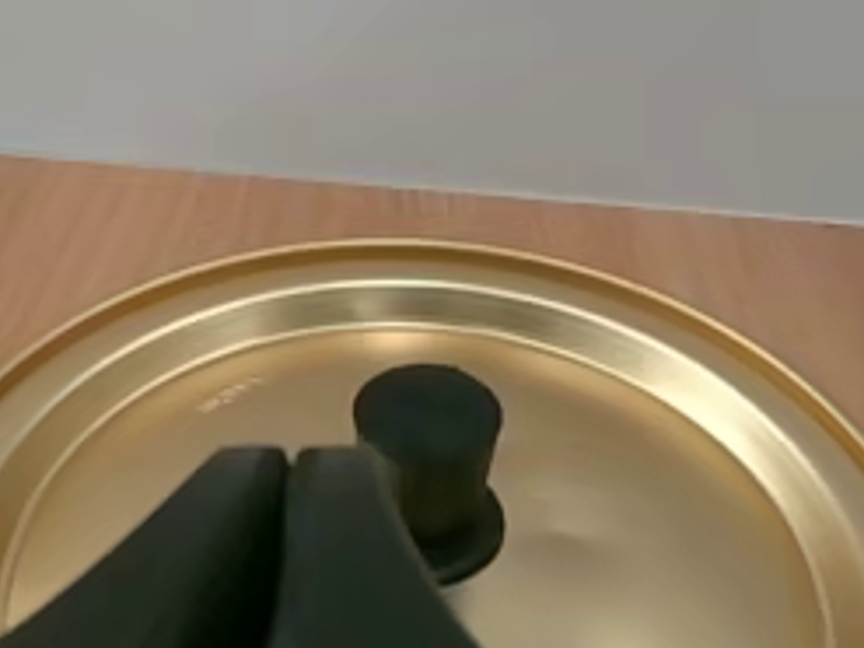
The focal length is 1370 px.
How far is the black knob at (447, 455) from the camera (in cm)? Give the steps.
Real size: about 3.4 cm
Edge pixels: (401, 370), (500, 551)
Size in the image = sqrt((500 - 401)^2 + (551 - 370)^2) = 206 px
Depth = focal length * real size / size in the image = 1370 * 3.4 / 206 = 22.6 cm
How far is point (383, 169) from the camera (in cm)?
44.4
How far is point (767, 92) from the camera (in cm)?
42.6
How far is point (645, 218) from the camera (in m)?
0.443
